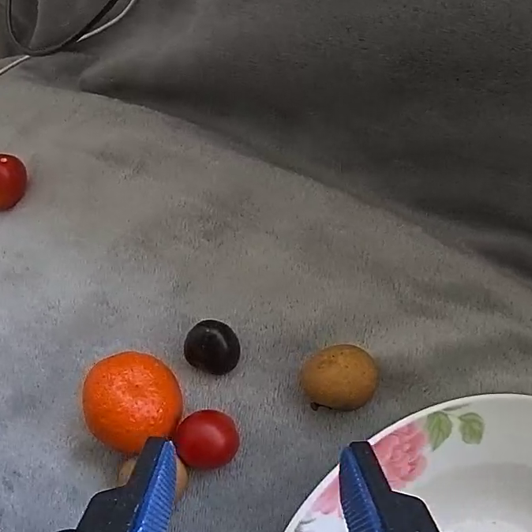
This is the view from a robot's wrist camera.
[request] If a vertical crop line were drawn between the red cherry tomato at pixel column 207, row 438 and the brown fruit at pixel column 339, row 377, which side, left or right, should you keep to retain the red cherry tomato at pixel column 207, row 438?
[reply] left
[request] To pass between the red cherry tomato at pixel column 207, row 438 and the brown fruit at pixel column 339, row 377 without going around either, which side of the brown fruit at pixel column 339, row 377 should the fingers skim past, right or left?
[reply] left
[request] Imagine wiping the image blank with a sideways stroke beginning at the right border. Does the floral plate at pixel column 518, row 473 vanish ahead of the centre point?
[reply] yes
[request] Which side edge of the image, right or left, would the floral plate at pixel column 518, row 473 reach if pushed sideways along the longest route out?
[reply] left
